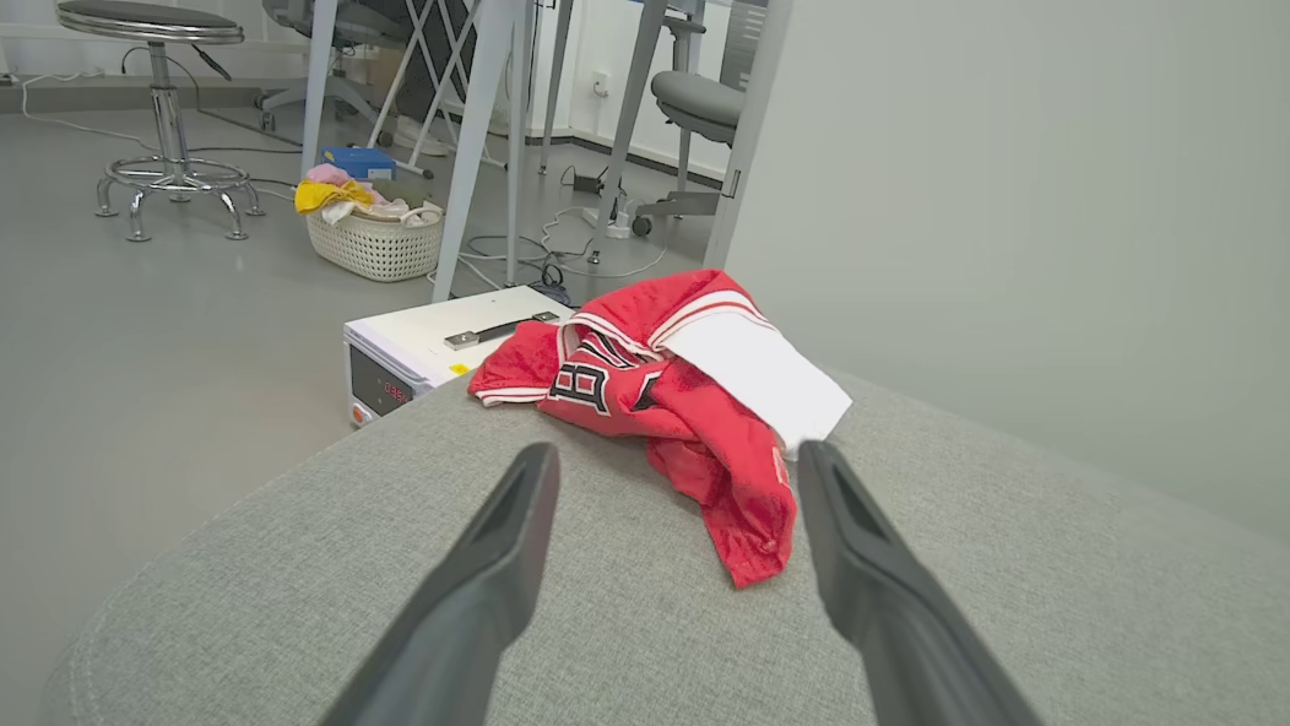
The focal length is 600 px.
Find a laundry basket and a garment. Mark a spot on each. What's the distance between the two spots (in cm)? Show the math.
Laundry basket: pixel (388, 249), depth ≈ 128.8 cm
Garment: pixel (589, 366), depth ≈ 34.0 cm
Gap across the image ≈ 63.1 cm
Depth gap = 128.8 - 34.0 = 94.8 cm
Straight-line distance = sqrt(gap across the image^2 + depth gap^2) = sqrt(63.1^2 + 94.8^2) = 113.9 cm
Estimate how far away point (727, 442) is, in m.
0.299
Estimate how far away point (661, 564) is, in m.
0.286
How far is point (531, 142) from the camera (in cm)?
294.1
